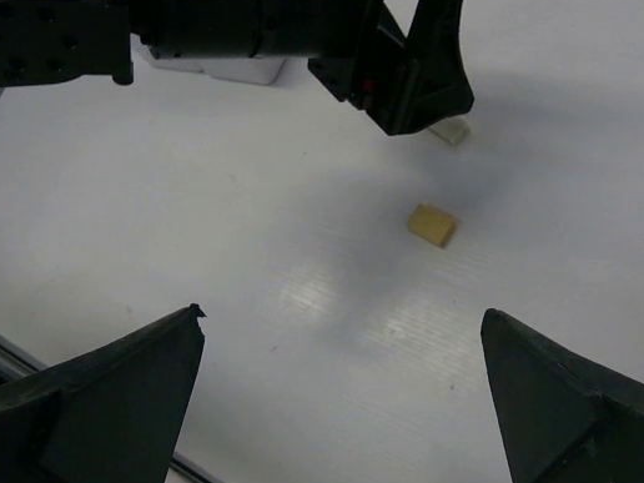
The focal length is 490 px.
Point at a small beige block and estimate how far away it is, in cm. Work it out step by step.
Position in the image: (429, 224)
Endpoints: (412, 214), (453, 234)
Span in pixels = sqrt((453 - 412)^2 + (234 - 214)^2) = 46 px
Actual span: about 3.4 cm
Distance from the camera = focal length * actual span / span in pixels = 490 * 3.4 / 46 = 36.2 cm
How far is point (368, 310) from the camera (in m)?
0.381
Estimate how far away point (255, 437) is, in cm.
37.9
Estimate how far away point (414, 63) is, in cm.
26.4
